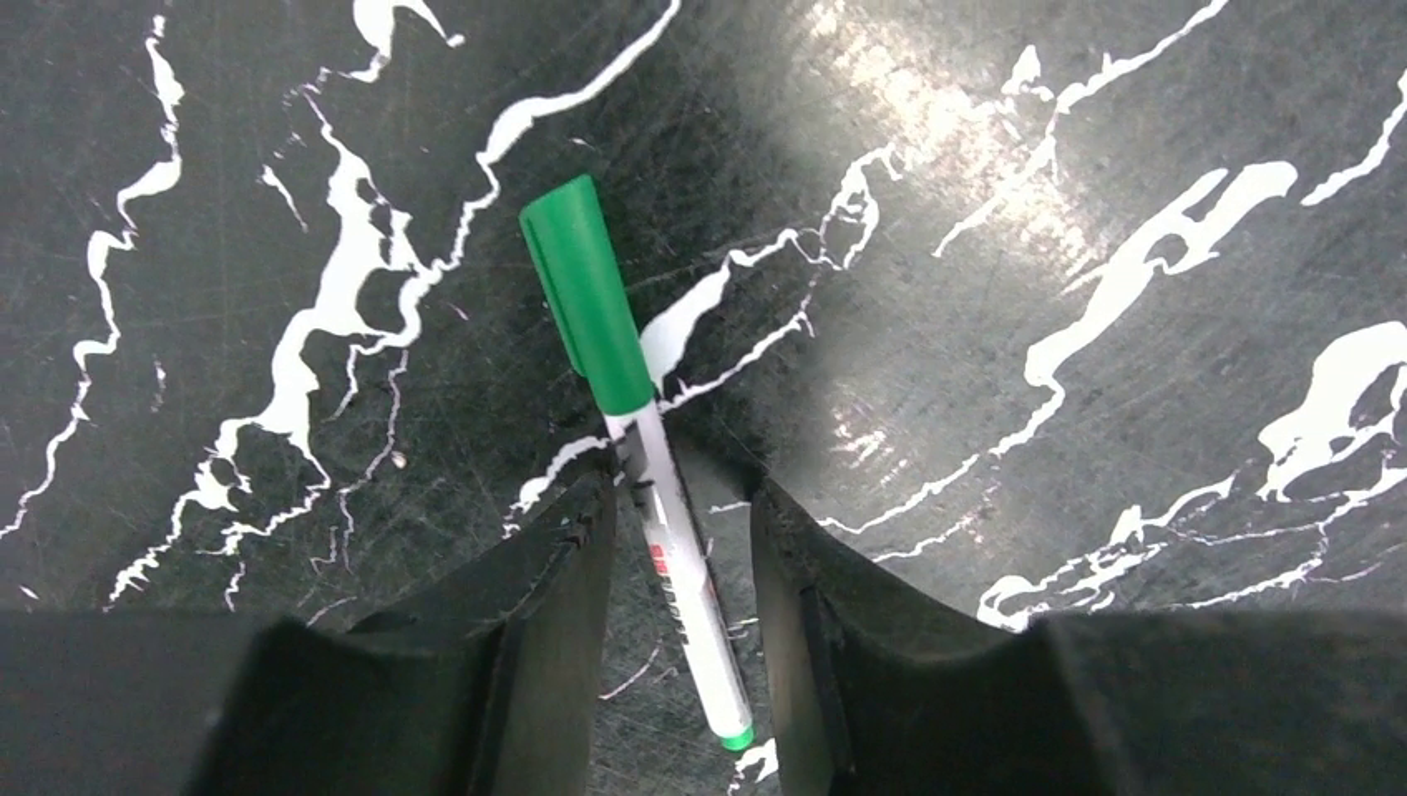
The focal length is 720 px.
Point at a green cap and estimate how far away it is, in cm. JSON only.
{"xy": [564, 224], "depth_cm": 11.3}
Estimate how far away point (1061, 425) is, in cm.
14.0
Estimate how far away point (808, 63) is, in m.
0.11
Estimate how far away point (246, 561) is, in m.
0.16
